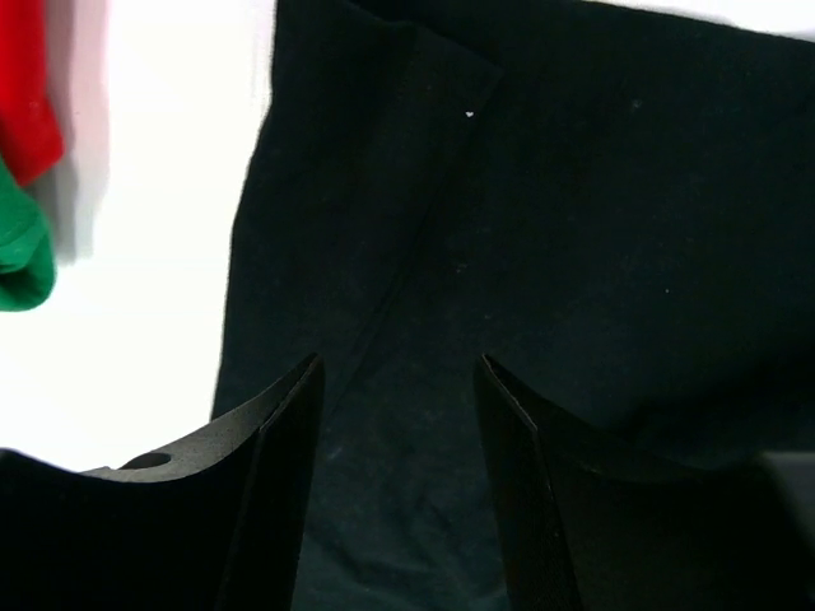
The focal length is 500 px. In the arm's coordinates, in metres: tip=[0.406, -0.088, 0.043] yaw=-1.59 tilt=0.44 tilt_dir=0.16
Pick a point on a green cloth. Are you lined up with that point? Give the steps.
Green cloth: at (27, 253)
Where the gripper would land: (405, 321)
Gap right in the picture ≈ -0.112 m
Gap up in the picture ≈ 0.032 m
Picture right, in the arm's axes = (cos(yaw), sin(yaw)) = (cos(-1.59), sin(-1.59)) = (-0.019, -1.000)
Picture up, in the arm's axes = (-sin(yaw), cos(yaw)) = (1.000, -0.019)
Move = gap right · picture right + gap up · picture up = -0.112 · (-0.019, -1.000) + 0.032 · (1.000, -0.019) = (0.034, 0.111) m
Goal = tip + move = (0.406, -0.088) + (0.034, 0.111) = (0.440, 0.023) m
Length of the move = √(0.034² + 0.111²) = 0.116 m
Lined up (within 0.02 m)? 0.116 ≥ 0.02, so no
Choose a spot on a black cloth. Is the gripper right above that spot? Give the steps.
Black cloth: at (564, 190)
Where the gripper would land: (405, 321)
Gap right in the picture ≈ 0.048 m
Gap up in the picture ≈ 0.048 m
Picture right, in the arm's axes = (cos(yaw), sin(yaw)) = (cos(-1.59), sin(-1.59)) = (-0.019, -1.000)
Picture up, in the arm's axes = (-sin(yaw), cos(yaw)) = (1.000, -0.019)
Move = gap right · picture right + gap up · picture up = 0.048 · (-0.019, -1.000) + 0.048 · (1.000, -0.019) = (0.047, -0.049) m
Goal = tip + move = (0.406, -0.088) + (0.047, -0.049) = (0.453, -0.137) m
Length of the move = √(0.047² + (-0.049)²) = 0.068 m
Lined up (within 0.02 m)? 0.068 ≥ 0.02, so no
